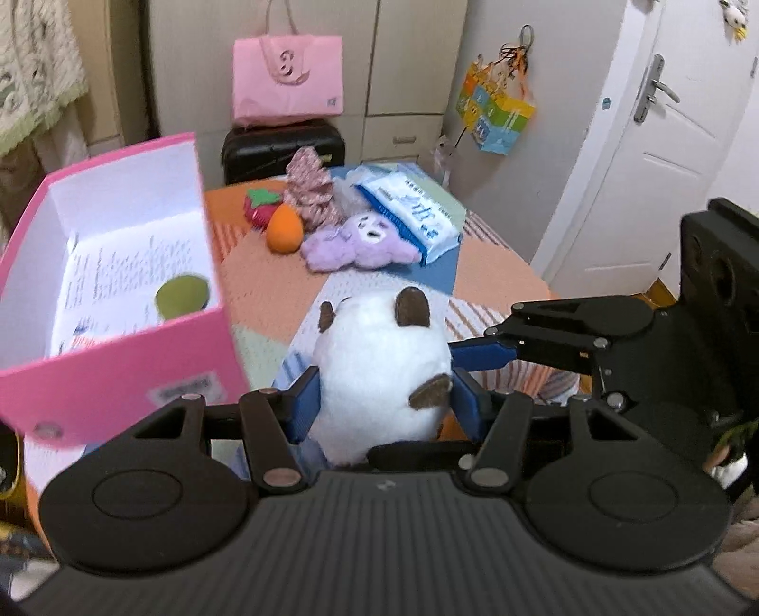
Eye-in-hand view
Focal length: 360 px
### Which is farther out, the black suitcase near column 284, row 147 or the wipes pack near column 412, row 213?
the black suitcase

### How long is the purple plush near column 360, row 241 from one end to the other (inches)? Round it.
about 4 inches

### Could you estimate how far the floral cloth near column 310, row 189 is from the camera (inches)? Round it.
about 15 inches

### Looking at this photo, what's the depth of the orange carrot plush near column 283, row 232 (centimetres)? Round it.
about 35 centimetres

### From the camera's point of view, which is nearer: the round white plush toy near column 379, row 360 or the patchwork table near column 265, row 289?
the round white plush toy

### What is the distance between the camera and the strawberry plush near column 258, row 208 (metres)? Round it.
about 0.38 metres

